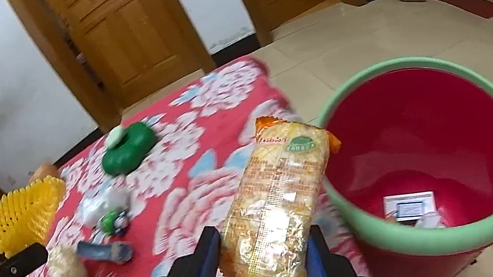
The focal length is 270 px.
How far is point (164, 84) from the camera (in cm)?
202.2
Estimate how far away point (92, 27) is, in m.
1.581
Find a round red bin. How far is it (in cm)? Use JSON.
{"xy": [427, 140], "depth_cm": 34.2}
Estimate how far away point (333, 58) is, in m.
1.405
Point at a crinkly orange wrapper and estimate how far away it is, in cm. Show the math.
Pixel: (281, 202)
Edge pixels: (229, 210), (310, 224)
Size in the image = √((310 − 229)² + (224 − 210)²) = 82 px
True size ≈ 3.8 cm
Distance from the camera = focal length × true size / size in the image = 270 × 3.8 / 82 = 12.5 cm
